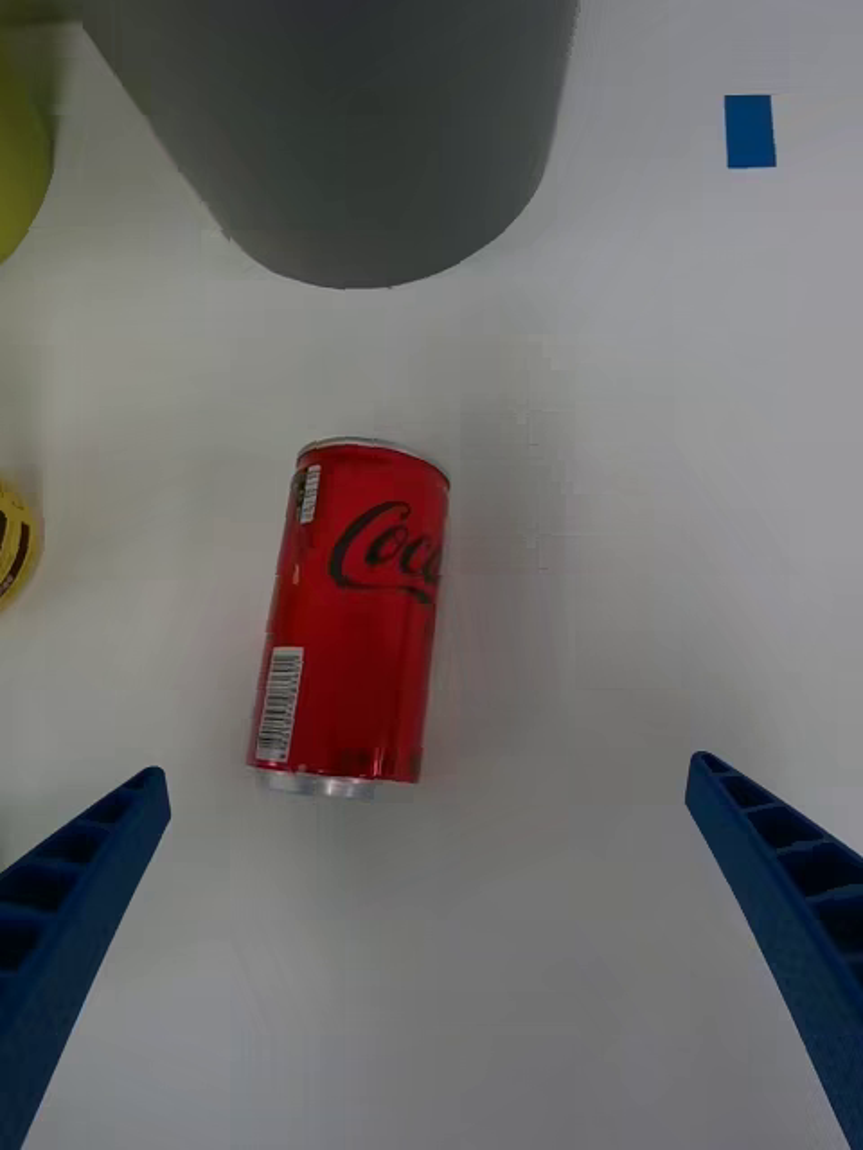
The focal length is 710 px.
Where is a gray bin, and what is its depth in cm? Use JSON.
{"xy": [315, 141], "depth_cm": 21.6}
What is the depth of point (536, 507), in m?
0.259
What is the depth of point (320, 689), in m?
0.196
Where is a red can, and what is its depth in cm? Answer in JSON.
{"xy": [346, 665], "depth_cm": 19.8}
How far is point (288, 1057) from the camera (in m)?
0.221
